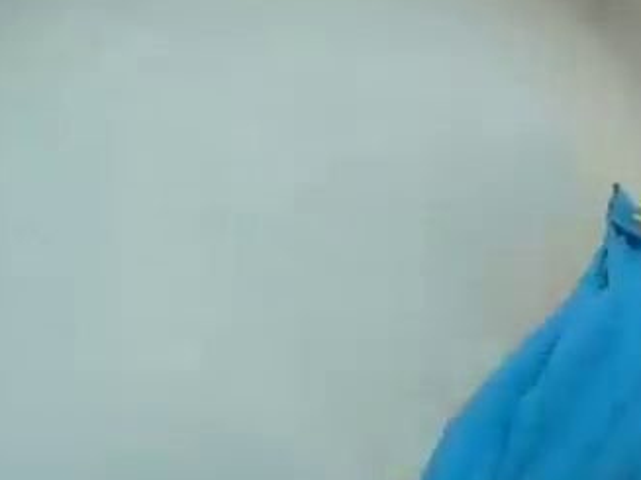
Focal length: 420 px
camera-to-spot at pixel (128, 122) distance: 582 millimetres.
depth to the spot at pixel (369, 255): 655 millimetres.
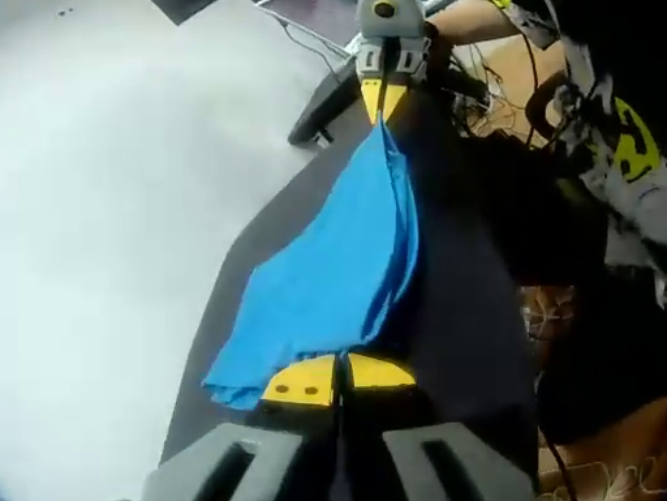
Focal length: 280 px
camera-to-spot at pixel (279, 35) distance: 1861 millimetres.
depth to the spot at pixel (296, 20): 413 millimetres.
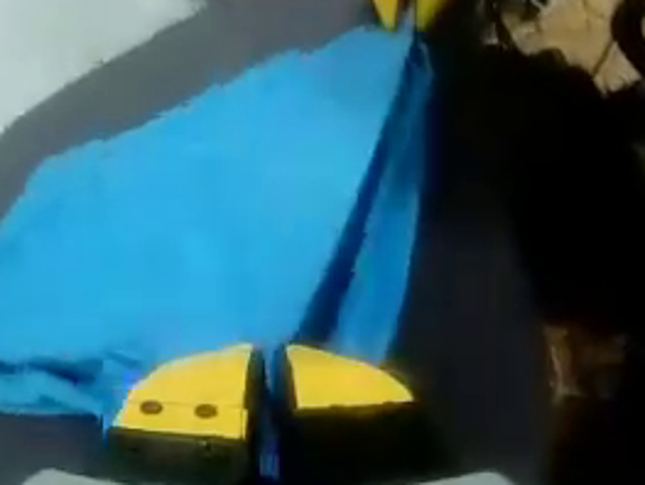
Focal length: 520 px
camera-to-spot at pixel (420, 62) distance: 253 millimetres.
depth to the spot at pixel (366, 351): 166 millimetres.
